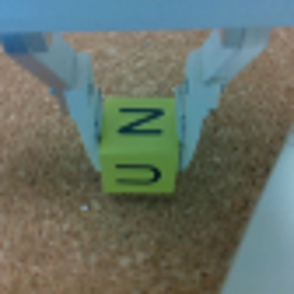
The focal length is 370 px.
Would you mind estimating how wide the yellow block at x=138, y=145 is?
3.5 centimetres
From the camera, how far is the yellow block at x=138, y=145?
17.4 centimetres
